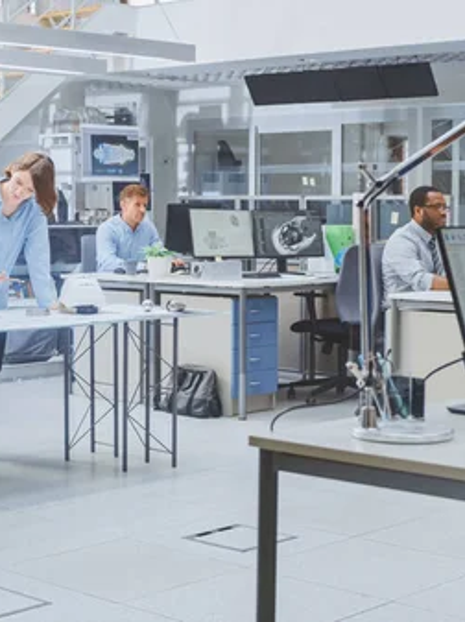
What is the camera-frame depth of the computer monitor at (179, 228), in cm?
877.3
